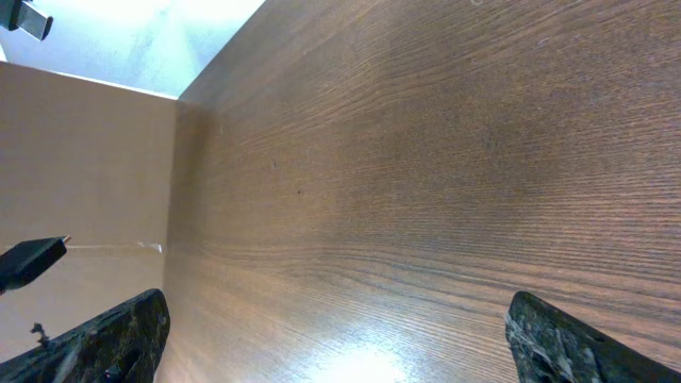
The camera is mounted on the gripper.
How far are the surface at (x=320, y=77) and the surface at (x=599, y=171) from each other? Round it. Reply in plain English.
Straight-line distance, the surface at (x=320, y=77) to the surface at (x=599, y=171): 30 centimeters.
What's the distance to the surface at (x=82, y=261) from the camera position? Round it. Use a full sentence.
Relative to the camera, the surface at (x=82, y=261) sits at a depth of 82 centimeters.
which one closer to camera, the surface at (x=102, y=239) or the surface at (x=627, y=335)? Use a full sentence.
Out of the surface at (x=102, y=239) and the surface at (x=627, y=335), closest to the camera is the surface at (x=627, y=335).
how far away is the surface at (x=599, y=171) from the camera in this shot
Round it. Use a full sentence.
The surface at (x=599, y=171) has a depth from the camera of 18 centimeters.
